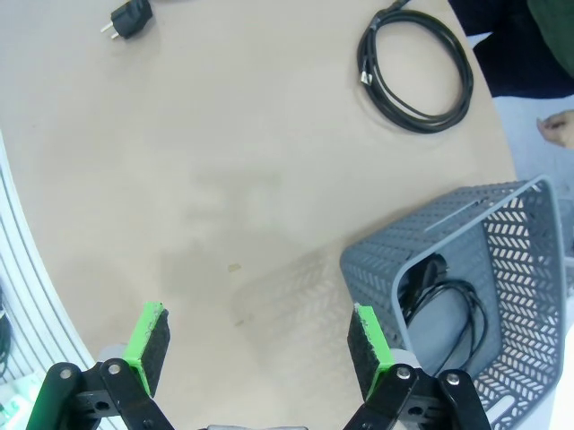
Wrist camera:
The spot at pixel x=395, y=184 nearer to the lens than the spot at pixel x=379, y=369? Answer yes or no.
=> no
what depth is the spot at pixel x=358, y=401 at
Answer in centimeters. Leave out the unit.
=> 36.0
State how much farther from the camera the grey plastic lattice basket located at x=529, y=270 is than the spot at pixel x=451, y=406. Answer in centimeters. Leave out the unit.
=> 24.3
